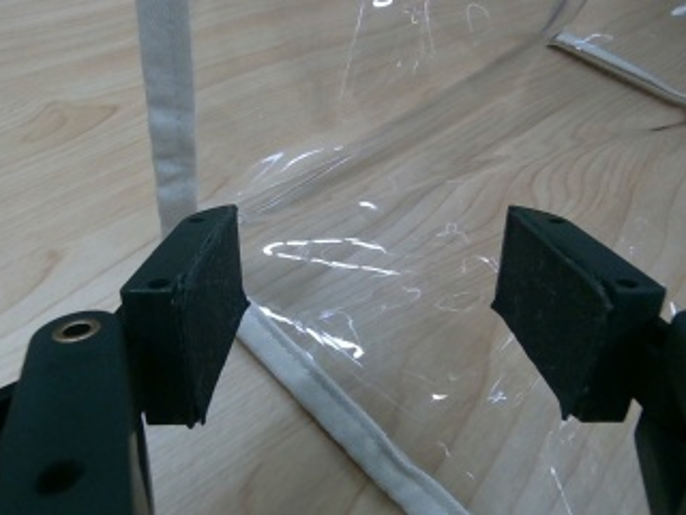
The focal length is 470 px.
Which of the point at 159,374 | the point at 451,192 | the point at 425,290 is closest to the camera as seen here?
the point at 159,374

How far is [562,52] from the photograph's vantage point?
0.860ft

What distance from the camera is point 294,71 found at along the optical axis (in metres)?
0.23

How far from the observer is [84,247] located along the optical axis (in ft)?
0.52

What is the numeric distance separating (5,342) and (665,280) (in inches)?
8.90

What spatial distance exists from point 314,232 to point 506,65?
158 mm

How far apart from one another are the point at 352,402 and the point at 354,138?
0.381 feet

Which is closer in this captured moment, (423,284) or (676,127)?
(423,284)

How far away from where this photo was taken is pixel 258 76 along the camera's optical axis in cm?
22.2

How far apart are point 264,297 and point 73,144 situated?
4.12 inches

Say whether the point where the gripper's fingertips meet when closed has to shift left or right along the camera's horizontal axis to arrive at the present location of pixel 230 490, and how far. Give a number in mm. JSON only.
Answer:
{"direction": "left", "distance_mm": 34}

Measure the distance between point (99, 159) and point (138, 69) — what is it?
0.06m

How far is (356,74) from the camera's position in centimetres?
23.1

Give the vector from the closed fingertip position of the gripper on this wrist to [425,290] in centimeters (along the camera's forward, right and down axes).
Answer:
(5.3, 2.3, 1.6)

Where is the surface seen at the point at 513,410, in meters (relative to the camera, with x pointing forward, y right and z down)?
(0.140, 0.051, 0.046)

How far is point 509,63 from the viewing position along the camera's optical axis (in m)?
0.25

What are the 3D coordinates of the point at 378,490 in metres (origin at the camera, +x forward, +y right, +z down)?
(0.124, 0.009, 0.062)

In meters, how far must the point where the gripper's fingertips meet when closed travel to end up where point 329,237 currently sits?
0.06

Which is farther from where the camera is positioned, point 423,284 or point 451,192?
point 451,192

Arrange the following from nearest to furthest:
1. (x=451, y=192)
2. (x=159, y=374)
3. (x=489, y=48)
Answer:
1. (x=159, y=374)
2. (x=451, y=192)
3. (x=489, y=48)

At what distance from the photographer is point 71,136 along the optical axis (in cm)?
18.8

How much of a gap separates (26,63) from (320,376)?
19.8 cm

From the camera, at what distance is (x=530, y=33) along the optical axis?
0.27 metres

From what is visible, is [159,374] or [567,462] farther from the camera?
[567,462]

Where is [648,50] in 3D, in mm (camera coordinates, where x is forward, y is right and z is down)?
(272, 181, -122)

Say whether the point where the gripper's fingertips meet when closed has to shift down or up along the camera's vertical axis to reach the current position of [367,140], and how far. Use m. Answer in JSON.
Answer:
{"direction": "up", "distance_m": 0.046}

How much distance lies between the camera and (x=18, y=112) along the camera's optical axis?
0.629ft
